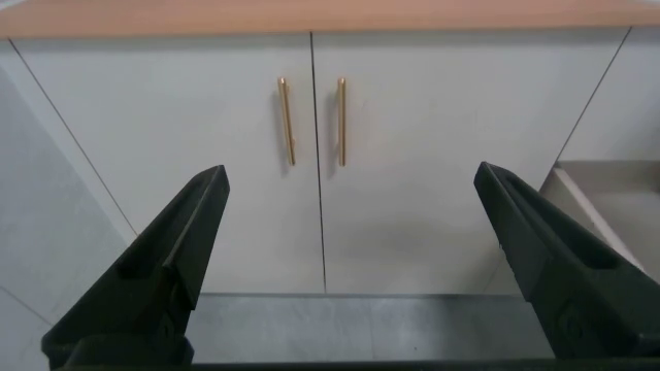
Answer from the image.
Distance of the surface at [593, 82] relative to the surface at [117, 157]? Tell me briefly. About 750mm.
Distance of the surface at [423, 136] relative to the surface at [646, 195]? Tell me briefly. About 474mm.
Distance of the surface at [479, 339] relative to the surface at [324, 303]? Tell me briefly. About 445mm.
